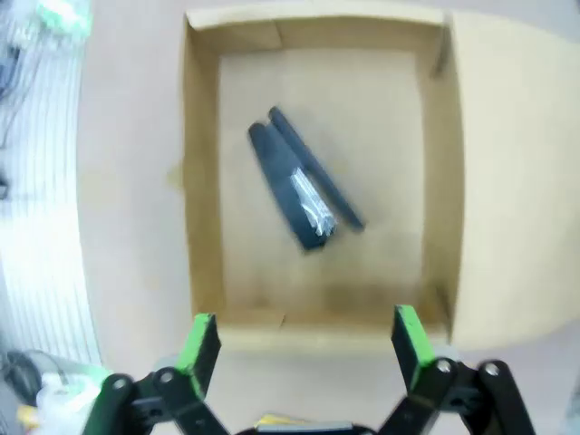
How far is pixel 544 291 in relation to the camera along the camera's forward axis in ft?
0.617

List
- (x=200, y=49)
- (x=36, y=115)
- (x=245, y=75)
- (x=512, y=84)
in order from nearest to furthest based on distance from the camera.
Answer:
(x=512, y=84) → (x=200, y=49) → (x=245, y=75) → (x=36, y=115)

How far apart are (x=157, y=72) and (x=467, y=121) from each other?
28.1cm

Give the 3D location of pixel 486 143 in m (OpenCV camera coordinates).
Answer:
(0.128, -0.053, 0.183)

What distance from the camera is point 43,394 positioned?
441 millimetres

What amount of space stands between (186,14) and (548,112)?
27.2cm

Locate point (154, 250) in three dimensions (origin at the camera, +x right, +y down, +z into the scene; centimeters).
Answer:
(-13.4, 2.5, 30.4)

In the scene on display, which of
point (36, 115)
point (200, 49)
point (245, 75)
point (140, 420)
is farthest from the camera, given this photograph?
point (36, 115)

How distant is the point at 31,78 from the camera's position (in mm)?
449

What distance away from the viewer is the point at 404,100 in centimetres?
26.4

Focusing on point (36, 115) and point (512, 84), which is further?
point (36, 115)

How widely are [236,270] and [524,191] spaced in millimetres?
246

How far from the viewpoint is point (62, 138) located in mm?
453

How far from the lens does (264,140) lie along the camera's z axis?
254mm

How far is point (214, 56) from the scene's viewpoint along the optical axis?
0.258m

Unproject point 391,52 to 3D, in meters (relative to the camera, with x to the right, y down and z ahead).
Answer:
(0.093, -0.157, 0.259)

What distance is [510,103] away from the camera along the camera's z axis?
177 millimetres

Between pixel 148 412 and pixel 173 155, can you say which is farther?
pixel 173 155

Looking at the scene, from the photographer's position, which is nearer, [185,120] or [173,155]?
[185,120]

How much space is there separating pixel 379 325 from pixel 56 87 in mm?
626

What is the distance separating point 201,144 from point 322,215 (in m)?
0.109

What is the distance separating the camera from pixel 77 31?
0.421 metres

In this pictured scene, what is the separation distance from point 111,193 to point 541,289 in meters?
0.396
